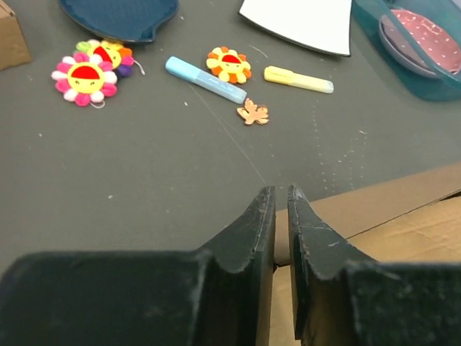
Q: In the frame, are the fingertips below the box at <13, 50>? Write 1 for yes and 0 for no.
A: 1
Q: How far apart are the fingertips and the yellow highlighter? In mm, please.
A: 400
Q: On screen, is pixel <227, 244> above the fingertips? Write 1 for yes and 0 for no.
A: 0
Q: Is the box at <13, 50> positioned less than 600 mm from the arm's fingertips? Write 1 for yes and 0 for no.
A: 1
